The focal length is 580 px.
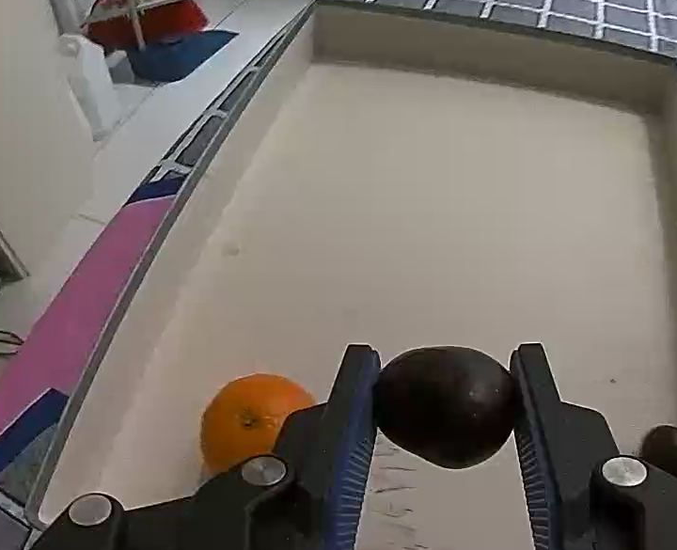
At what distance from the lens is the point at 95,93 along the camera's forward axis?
108.5 cm

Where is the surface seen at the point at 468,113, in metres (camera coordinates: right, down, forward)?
(0.065, -0.082, 0.283)

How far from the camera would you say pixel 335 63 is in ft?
1.027

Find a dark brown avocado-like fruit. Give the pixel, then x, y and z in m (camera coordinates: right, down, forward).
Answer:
(447, 405), at (0.019, 0.024, 0.103)

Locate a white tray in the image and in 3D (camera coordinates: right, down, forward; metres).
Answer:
(495, 49), at (0.081, -0.119, 0.283)

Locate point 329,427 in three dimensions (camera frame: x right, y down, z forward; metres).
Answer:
(-0.002, 0.025, 0.095)

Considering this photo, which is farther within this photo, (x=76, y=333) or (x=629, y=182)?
(x=629, y=182)

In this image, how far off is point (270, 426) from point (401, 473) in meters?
0.050

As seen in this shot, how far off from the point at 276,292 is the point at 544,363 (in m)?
0.135

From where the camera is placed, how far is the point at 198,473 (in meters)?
0.184

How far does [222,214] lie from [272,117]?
0.206 feet

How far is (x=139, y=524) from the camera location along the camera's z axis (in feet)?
0.257

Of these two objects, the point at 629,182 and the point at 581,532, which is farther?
the point at 629,182

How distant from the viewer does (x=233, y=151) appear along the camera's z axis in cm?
24.9

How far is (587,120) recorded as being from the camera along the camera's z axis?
0.275 meters

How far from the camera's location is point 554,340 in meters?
0.203

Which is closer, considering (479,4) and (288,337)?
(288,337)

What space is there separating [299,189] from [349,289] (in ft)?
0.194

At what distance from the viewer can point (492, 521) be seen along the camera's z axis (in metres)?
0.166
